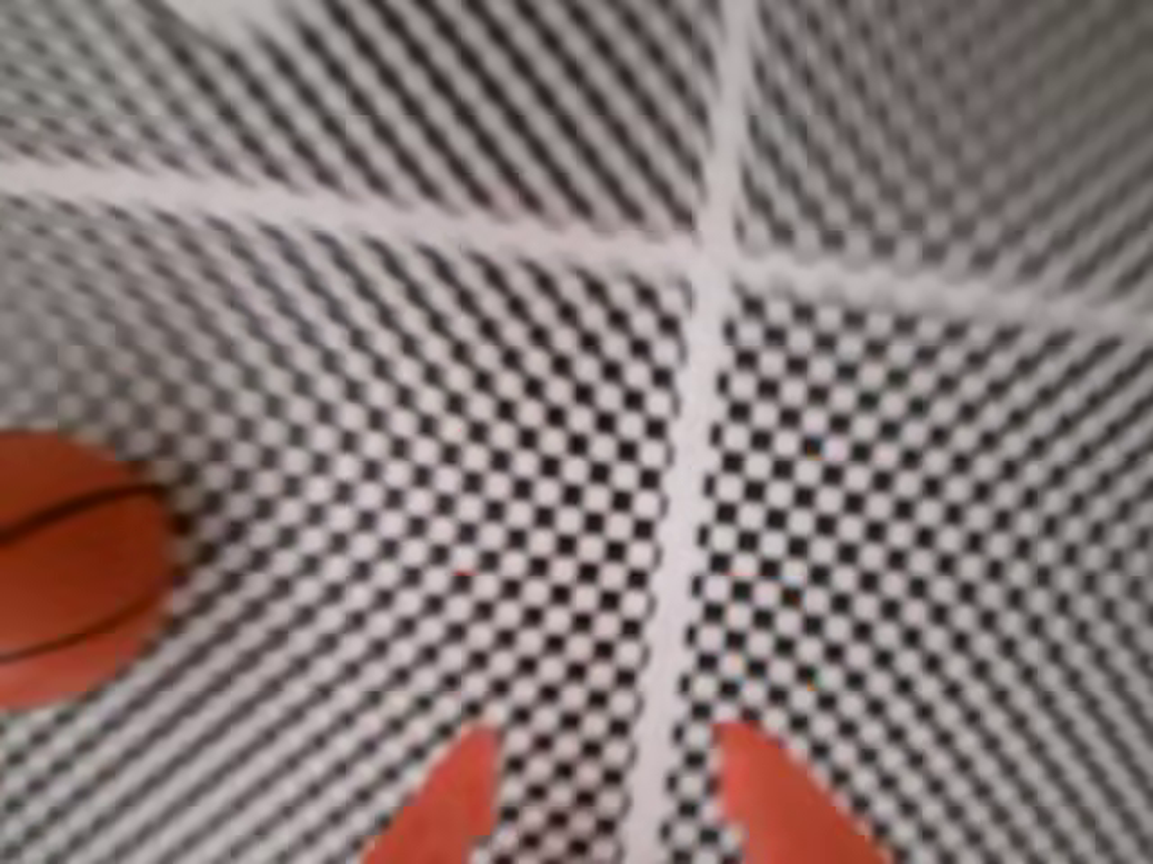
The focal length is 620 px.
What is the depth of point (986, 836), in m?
0.19
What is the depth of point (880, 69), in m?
0.17
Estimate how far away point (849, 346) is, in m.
0.18
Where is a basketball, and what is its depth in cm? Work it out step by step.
Pixel: (85, 539)
Opposite edges: (85, 447), (85, 690)
Span in pixels = 690 − 447 = 243 px
Real span ≈ 5.2 cm
Distance = focal length × real span / span in pixels = 620 × 5.2 / 243 = 13.3 cm
